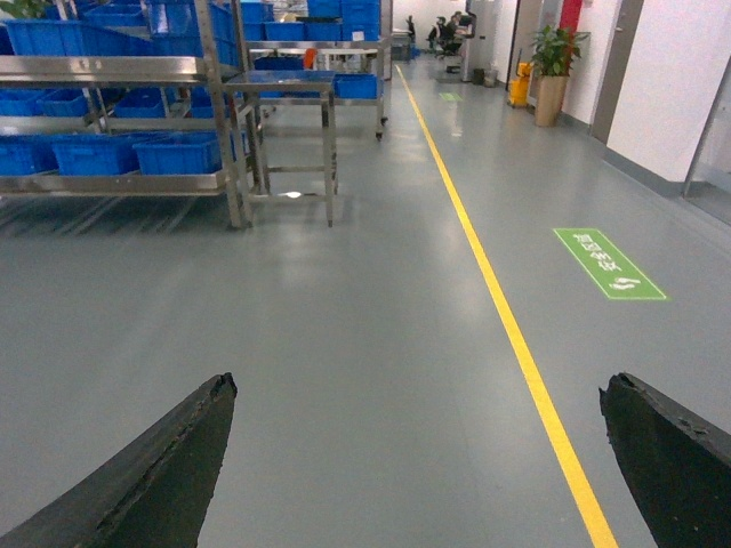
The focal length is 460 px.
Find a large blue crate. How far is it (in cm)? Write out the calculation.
Location: (181, 153)
Edges: (136, 153), (219, 153)
Size in pixels = 219 − 136 = 83 px
Physical size ≈ 40.5 cm
Depth = focal length × physical size / size in pixels = 460 × 40.5 / 83 = 224.5 cm
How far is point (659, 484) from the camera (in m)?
0.083
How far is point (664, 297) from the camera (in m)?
2.028
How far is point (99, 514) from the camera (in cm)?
6.1
